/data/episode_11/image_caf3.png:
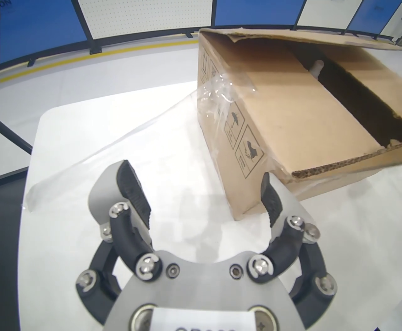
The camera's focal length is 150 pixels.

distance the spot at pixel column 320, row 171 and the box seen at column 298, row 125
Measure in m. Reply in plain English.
The straight-line distance between the spot at pixel column 320, row 171 and the box seen at column 298, row 125 is 0.043m.
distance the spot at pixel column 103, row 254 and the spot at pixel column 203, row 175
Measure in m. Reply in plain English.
distance from the spot at pixel column 103, row 254 to the spot at pixel column 203, row 175 is roughly 0.209m
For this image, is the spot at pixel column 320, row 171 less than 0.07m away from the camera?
No
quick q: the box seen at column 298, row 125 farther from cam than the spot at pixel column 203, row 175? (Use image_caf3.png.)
No
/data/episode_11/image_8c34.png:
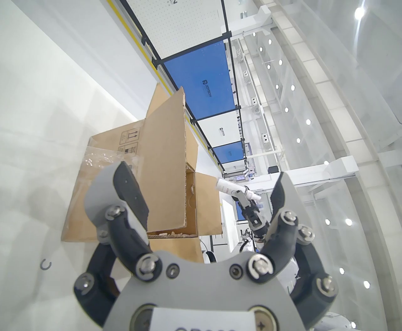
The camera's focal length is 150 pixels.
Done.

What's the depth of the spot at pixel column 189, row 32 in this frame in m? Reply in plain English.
By my estimate, the spot at pixel column 189, row 32 is 1.866m from the camera.
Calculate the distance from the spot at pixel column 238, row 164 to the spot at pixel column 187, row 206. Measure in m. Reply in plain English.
The straight-line distance between the spot at pixel column 238, row 164 and the spot at pixel column 187, row 206 is 5.177m.
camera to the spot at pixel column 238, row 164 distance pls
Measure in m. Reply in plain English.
From the lens, the spot at pixel column 238, row 164 is about 5.503m away.
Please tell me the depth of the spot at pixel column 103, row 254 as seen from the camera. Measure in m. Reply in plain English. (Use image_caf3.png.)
From the lens, the spot at pixel column 103, row 254 is about 0.074m away.
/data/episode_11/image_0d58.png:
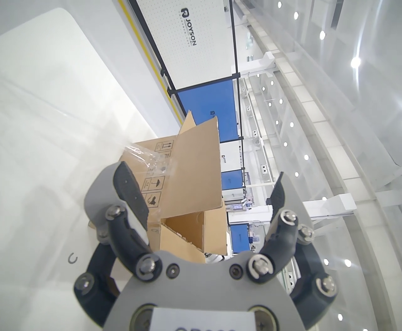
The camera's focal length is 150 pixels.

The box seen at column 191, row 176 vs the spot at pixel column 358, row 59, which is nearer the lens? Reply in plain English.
Between the box seen at column 191, row 176 and the spot at pixel column 358, row 59, the one closer to the camera is the box seen at column 191, row 176.
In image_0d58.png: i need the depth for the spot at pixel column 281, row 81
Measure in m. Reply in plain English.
From the lens, the spot at pixel column 281, row 81 is about 6.132m away.
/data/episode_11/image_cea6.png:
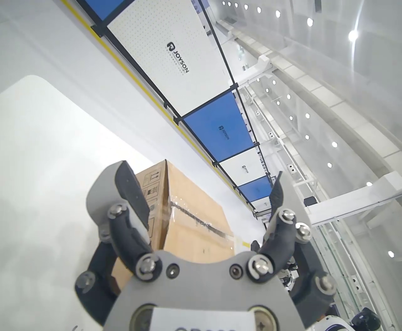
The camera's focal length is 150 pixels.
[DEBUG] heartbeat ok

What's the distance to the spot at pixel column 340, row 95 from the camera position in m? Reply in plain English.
The distance between the lens and the spot at pixel column 340, row 95 is 4.245m.
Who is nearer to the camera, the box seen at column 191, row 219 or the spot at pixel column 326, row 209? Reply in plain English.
Comparing the box seen at column 191, row 219 with the spot at pixel column 326, row 209, the nearer to the camera is the box seen at column 191, row 219.
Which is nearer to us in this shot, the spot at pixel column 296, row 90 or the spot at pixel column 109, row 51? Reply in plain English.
Between the spot at pixel column 296, row 90 and the spot at pixel column 109, row 51, the one more in the foreground is the spot at pixel column 109, row 51.
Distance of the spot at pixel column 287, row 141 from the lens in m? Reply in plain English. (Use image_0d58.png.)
The camera depth at the spot at pixel column 287, row 141 is 6.446m.
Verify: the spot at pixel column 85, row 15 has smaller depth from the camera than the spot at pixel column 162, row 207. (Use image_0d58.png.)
No
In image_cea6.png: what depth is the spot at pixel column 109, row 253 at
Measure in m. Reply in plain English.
The spot at pixel column 109, row 253 sits 0.078m from the camera.
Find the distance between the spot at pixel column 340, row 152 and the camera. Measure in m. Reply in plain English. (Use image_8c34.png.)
Seen from the camera, the spot at pixel column 340, row 152 lies at a depth of 4.311m.
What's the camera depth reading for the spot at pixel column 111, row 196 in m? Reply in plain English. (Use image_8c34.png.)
Along the camera's viewing axis, the spot at pixel column 111, row 196 is 0.083m out.
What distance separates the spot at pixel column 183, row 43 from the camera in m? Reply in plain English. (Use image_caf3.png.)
The image puts the spot at pixel column 183, row 43 at a depth of 1.821m.
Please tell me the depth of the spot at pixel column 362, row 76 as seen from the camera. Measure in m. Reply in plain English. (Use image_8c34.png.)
From where the picture was taken, the spot at pixel column 362, row 76 is about 3.308m away.
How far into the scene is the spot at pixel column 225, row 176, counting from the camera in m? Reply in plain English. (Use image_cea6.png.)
The spot at pixel column 225, row 176 lies at roughly 4.056m from the camera.
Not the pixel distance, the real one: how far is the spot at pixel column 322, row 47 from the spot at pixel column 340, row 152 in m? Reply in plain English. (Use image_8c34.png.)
Taking depth into account, the spot at pixel column 322, row 47 and the spot at pixel column 340, row 152 are 3.282m apart.
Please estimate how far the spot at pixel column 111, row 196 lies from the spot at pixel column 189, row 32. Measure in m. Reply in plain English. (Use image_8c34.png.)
Between the spot at pixel column 111, row 196 and the spot at pixel column 189, row 32, the distance is 2.496m.
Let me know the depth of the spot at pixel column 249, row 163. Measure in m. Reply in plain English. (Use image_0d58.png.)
From where the picture was taken, the spot at pixel column 249, row 163 is about 6.725m away.
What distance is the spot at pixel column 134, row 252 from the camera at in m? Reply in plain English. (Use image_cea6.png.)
The range from the camera to the spot at pixel column 134, row 252 is 0.066m.
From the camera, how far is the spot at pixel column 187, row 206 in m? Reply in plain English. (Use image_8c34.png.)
The camera depth at the spot at pixel column 187, row 206 is 0.526m.
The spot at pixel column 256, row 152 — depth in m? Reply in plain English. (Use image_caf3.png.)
From where the picture was taken, the spot at pixel column 256, row 152 is about 0.127m away.
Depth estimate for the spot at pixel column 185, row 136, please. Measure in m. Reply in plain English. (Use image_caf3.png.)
The range from the camera to the spot at pixel column 185, row 136 is 0.315m.
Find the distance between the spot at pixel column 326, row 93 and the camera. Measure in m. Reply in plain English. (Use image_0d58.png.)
By my estimate, the spot at pixel column 326, row 93 is 4.550m from the camera.
